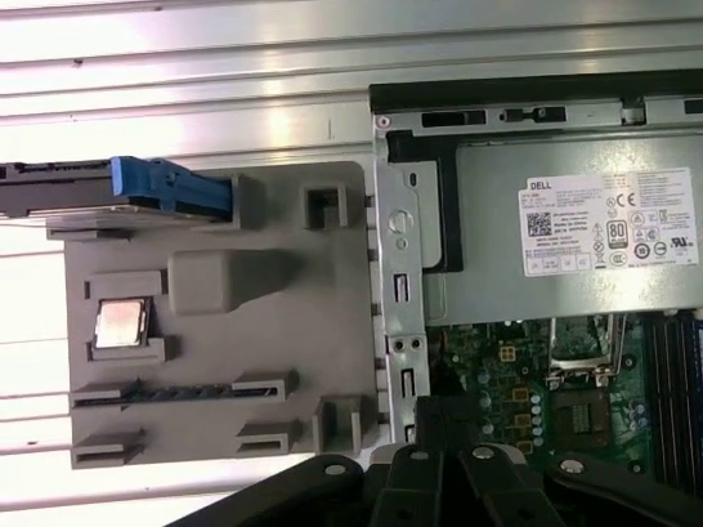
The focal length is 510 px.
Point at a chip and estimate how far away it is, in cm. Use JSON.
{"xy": [120, 324], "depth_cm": 35.5}
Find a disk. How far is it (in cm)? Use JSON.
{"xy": [77, 199], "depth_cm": 22.1}
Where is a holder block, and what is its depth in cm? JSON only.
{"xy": [207, 297], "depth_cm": 23.0}
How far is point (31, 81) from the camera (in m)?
0.38
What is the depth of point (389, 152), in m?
0.21
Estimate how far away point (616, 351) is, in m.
0.35
